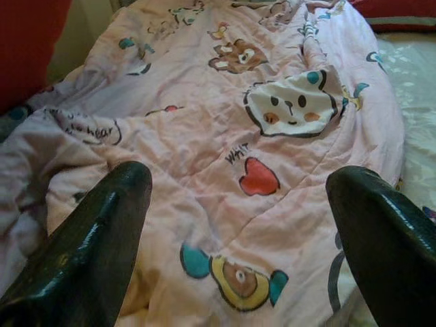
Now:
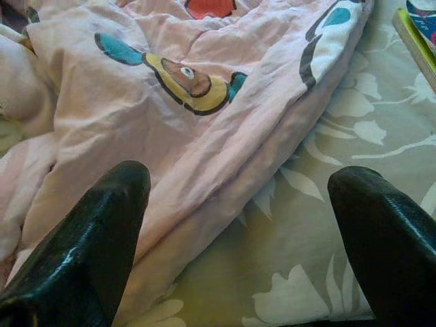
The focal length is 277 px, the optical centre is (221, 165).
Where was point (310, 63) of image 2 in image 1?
[337, 281]
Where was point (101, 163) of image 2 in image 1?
out of view
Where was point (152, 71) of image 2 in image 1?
[217, 286]
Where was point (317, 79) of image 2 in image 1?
[342, 303]
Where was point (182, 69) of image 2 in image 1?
[237, 273]
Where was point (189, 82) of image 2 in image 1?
[241, 287]
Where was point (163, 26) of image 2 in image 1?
[221, 205]
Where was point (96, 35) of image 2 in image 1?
[181, 251]
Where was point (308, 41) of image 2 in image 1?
[337, 248]
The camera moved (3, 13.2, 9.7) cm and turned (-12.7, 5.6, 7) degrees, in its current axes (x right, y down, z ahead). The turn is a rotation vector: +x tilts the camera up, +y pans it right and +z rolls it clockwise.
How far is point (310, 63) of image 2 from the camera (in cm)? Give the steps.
In image 1: (337, 281)
Lens distortion: small
Corrected for the turn = (337, 281) rotated by (12.7, -5.6, -7) degrees = (309, 200)
Shift in y = 200 - 63 = 137 px
Pixels from centre = 200 - 165 = 35 px
Depth = (focal length * move down - pixels from centre * move ahead) / shift = (277 * 13.2 - 35 * 9.7) / 137 = (3656.4 - 339.5) / 137 = 3316.9 / 137 = 24.2 cm
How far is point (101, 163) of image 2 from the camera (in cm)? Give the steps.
In image 1: out of view, so can't triangulate
Depth ~ 18.0 cm
